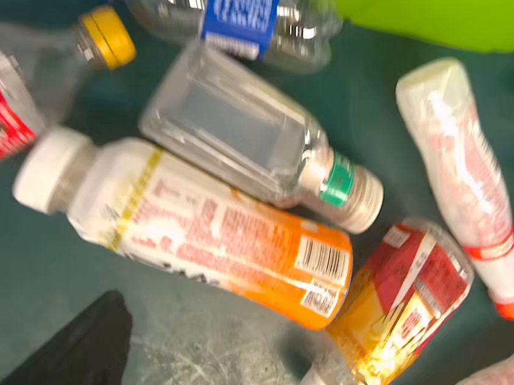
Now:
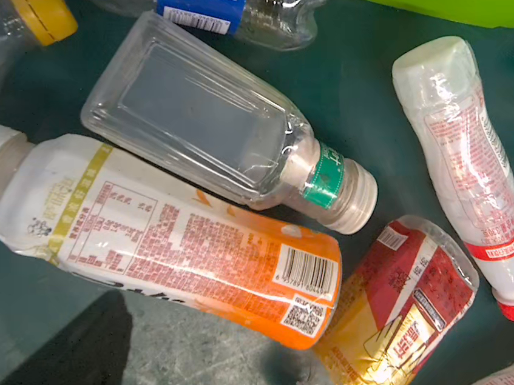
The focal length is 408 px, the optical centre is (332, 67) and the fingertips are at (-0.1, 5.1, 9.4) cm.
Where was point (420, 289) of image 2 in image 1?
[420, 280]
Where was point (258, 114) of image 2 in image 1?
[281, 126]
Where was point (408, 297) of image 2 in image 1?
[410, 286]
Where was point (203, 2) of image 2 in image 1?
[238, 32]
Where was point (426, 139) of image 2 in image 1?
[426, 150]
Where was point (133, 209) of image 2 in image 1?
[182, 201]
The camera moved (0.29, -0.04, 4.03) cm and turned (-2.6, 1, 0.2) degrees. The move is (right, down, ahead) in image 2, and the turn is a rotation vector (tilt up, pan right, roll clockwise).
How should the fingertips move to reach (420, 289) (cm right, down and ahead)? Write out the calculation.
Same point in image 1: (420, 280)
Lens distortion: small
With the camera's turn undone = (420, 280) rotated by (2.6, -1, -0.2) degrees = (411, 256)
Parallax in y = 256 - 289 = -33 px
Pixels from centre = 256 - 67 = 189 px
Depth = (focal length · move down - pixels from centre · move ahead) / parallax = (408 · (-0.04) - 189 · 4.03) / (-33) = (-16.32 - 761.67) / (-33) = -777.99 / (-33) = 23.6 cm
Right of the camera ≈ 5.1 cm
Down from the camera ≈ 12.0 cm
Offset = (right, down, depth) - fingertips = (5.1, 12.0, 23.6) - (-0.1, 5.1, 9.4) = (5.2, 6.9, 14.2) cm
Between the fingers? no
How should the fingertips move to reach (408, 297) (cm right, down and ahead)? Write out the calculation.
Same point in image 1: (410, 286)
Lens distortion: small
With the camera's turn undone = (410, 286) rotated by (2.6, -1, -0.2) degrees = (402, 262)
Parallax in y = 262 - 297 = -35 px
Pixels from centre = 262 - 67 = 195 px
Depth = (focal length · move down - pixels from centre · move ahead) / parallax = (408 · (-0.04) - 195 · 4.03) / (-35) = (-16.32 - 785.85) / (-35) = -802.17 / (-35) = 22.9 cm
Right of the camera ≈ 4.3 cm
Down from the camera ≈ 12.0 cm
Offset = (right, down, depth) - fingertips = (4.3, 12.0, 22.9) - (-0.1, 5.1, 9.4) = (4.4, 6.9, 13.5) cm
Between the fingers? no
